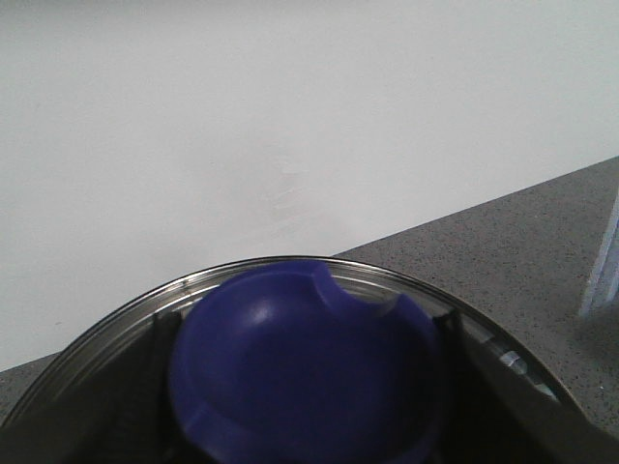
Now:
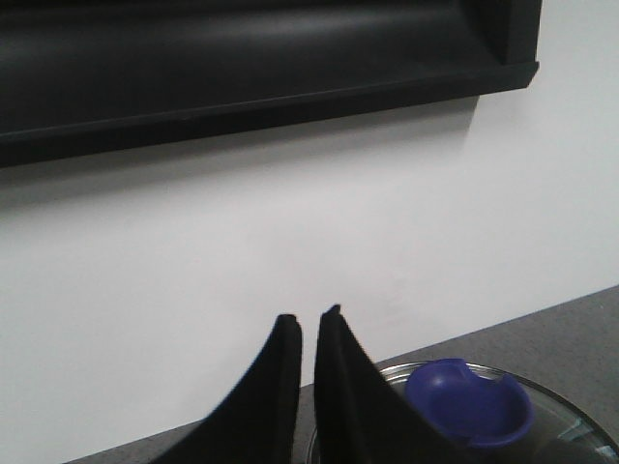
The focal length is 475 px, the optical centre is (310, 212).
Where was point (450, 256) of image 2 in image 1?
[356, 140]
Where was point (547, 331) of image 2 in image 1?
[470, 233]
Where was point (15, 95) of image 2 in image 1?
out of view
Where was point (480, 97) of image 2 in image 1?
out of view
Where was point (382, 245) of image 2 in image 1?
[261, 121]
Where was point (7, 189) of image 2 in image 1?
out of view
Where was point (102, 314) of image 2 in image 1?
out of view
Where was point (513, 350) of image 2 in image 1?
[429, 257]
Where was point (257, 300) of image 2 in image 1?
[67, 199]
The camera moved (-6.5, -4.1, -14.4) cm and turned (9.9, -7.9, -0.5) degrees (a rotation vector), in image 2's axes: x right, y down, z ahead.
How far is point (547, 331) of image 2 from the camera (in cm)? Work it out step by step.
Match in image 1: (470, 233)
Lens distortion: small
With the camera's turn undone = (470, 233) rotated by (-9.9, 7.9, 0.5) degrees = (552, 323)
Parallax in y = 323 - 331 = -8 px, too small to triangulate
Estimated depth ≈ 59.0 cm
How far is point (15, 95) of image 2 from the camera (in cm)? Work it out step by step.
Match in image 1: out of view, so can't triangulate
Estimated depth ≈ 32.5 cm
